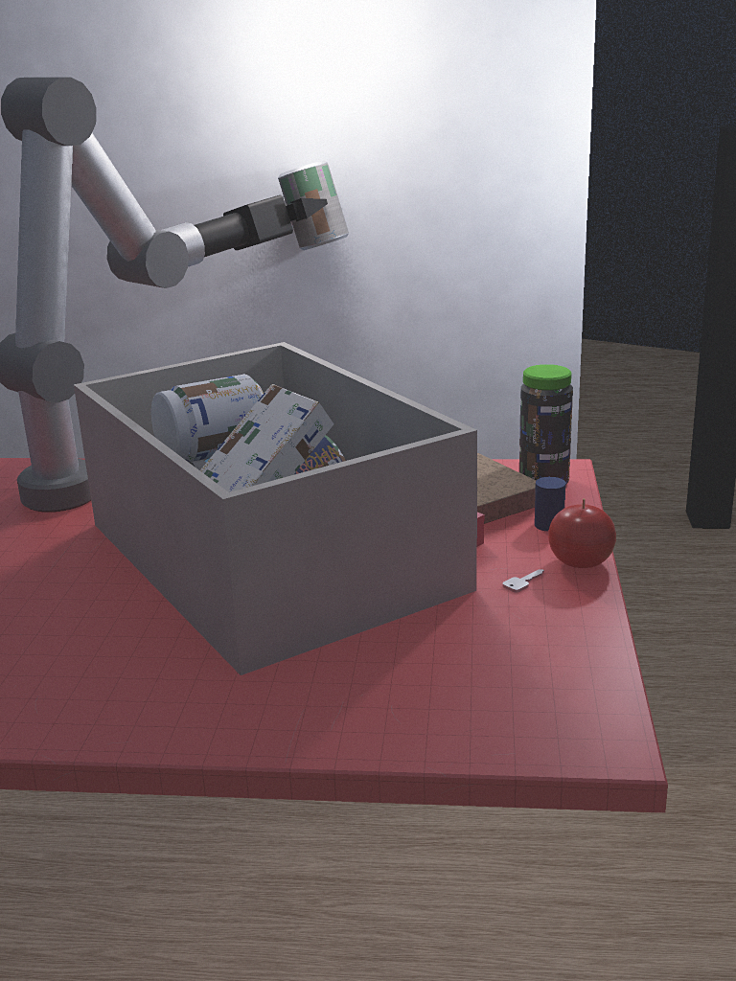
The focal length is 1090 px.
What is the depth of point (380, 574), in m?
1.004
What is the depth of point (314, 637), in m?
0.986
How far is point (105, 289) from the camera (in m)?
1.681
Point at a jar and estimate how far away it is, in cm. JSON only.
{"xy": [202, 414], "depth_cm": 107.3}
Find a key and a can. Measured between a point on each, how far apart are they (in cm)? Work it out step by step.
Key: at (521, 582), depth ≈ 108.2 cm
Can: at (324, 218), depth ≈ 152.5 cm
Difference across the image ≈ 51.9 cm
Depth difference = 152.5 - 108.2 = 44.3 cm
Straight-line distance = sqrt(difference across the image^2 + depth difference^2) = sqrt(51.9^2 + 44.3^2) = 68.2 cm
